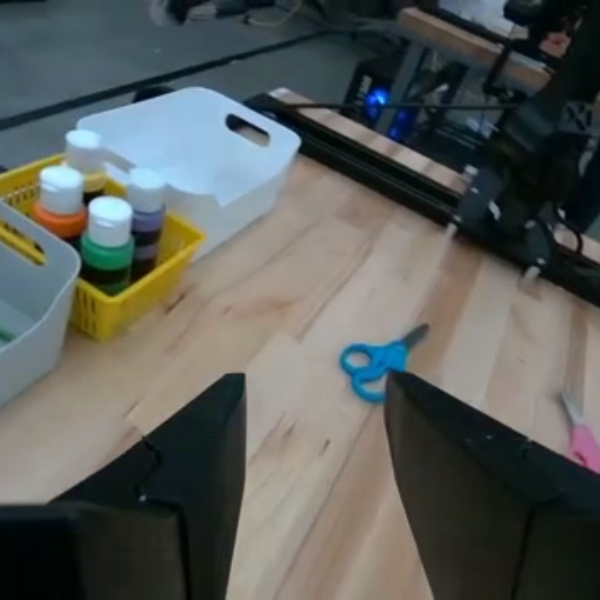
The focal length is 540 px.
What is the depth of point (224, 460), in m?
0.08
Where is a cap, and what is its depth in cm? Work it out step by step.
Pixel: (110, 214)
Endpoints: (107, 245), (112, 197)
Apparent span = √((112 - 107)² + (245 - 197)²) = 48 px
Real span ≈ 3.1 cm
Depth = focal length × real span / apparent span = 540 × 3.1 / 48 = 34.9 cm
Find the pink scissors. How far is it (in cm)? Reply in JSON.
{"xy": [584, 434], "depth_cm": 45.5}
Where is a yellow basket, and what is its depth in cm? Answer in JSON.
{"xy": [102, 314], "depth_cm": 35.9}
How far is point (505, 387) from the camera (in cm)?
48.0
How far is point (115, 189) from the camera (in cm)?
44.1
